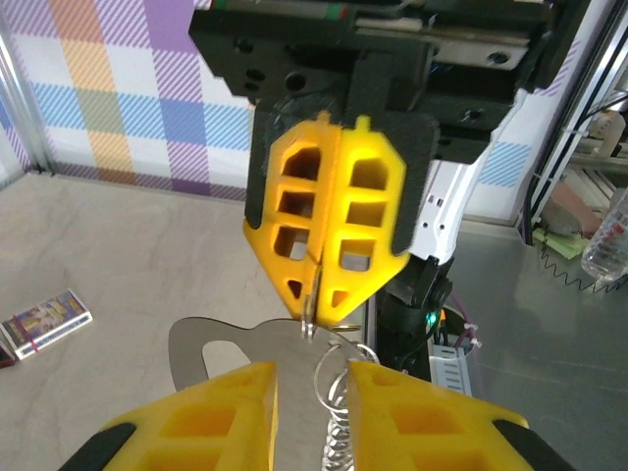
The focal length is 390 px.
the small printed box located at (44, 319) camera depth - 19.4 in
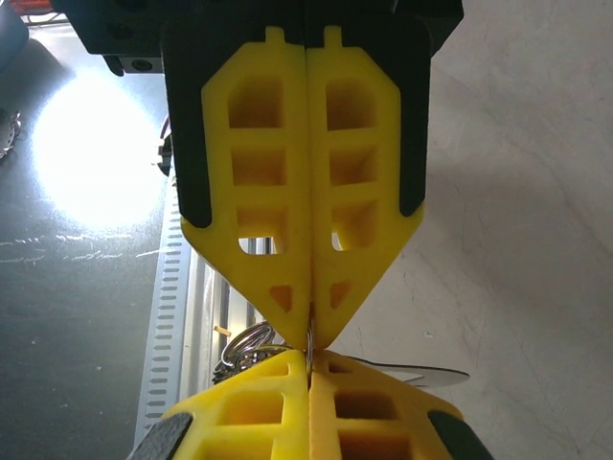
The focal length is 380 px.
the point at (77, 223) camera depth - 18.7 in
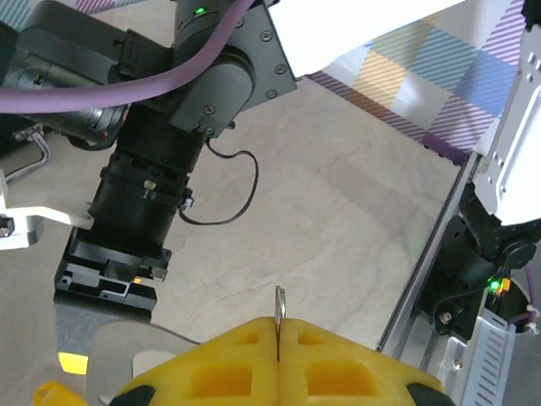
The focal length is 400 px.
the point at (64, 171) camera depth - 19.0 in
